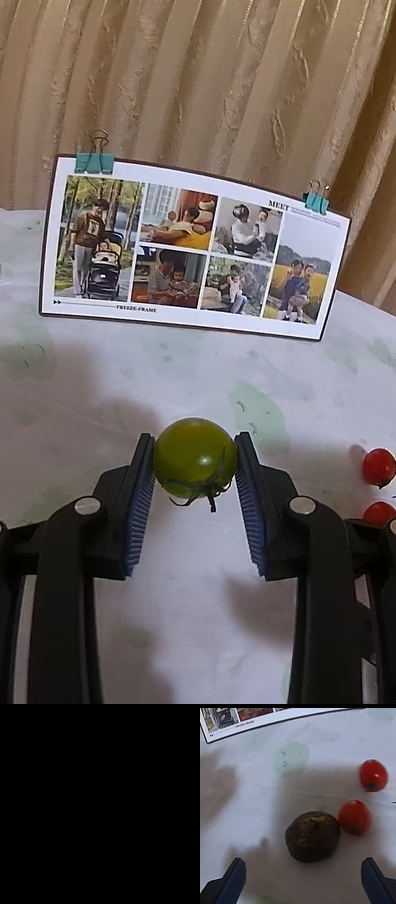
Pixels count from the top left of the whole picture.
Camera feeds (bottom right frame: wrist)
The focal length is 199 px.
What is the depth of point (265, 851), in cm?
16.4
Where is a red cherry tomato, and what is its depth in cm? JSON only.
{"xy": [353, 816], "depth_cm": 14.1}
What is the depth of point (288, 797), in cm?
19.6
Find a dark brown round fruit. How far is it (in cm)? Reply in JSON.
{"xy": [313, 837], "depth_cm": 13.7}
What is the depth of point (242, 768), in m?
0.25
